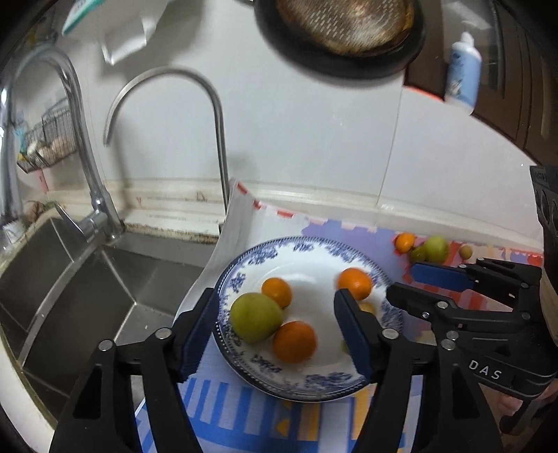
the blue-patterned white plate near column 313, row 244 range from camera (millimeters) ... 304
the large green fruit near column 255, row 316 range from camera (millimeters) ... 178
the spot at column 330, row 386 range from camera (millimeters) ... 153
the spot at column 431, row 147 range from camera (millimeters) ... 248
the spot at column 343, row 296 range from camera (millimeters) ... 106
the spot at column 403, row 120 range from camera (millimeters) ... 235
